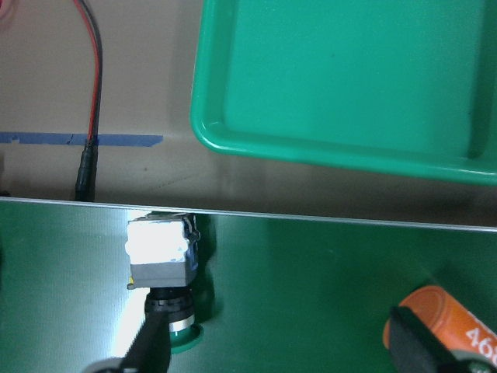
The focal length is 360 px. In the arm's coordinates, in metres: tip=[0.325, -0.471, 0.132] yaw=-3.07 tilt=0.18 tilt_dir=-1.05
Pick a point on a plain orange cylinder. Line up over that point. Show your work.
Plain orange cylinder: pixel (453, 324)
Spot straight below the gripper: (278, 283)
Offset right in the picture ~ 0.086 m
Offset up in the picture ~ -0.012 m
Picture right, in the arm's axes = (cos(yaw), sin(yaw)) = (cos(-3.07), sin(-3.07)) = (-0.997, -0.072)
Picture up, in the arm's axes = (-sin(yaw), cos(yaw)) = (0.072, -0.997)
Move = offset right * picture right + offset up * picture up = 0.086 * (-0.997, -0.072) + (-0.012) * (0.072, -0.997) = (-0.087, 0.006) m
New position = tip + move = (0.325, -0.471) + (-0.087, 0.006) = (0.238, -0.465) m
Distance to move = sqrt((-0.087)**2 + 0.006**2) = 0.087 m
Lined up before moving (within 0.02 m)? 0.087 >= 0.02, so no
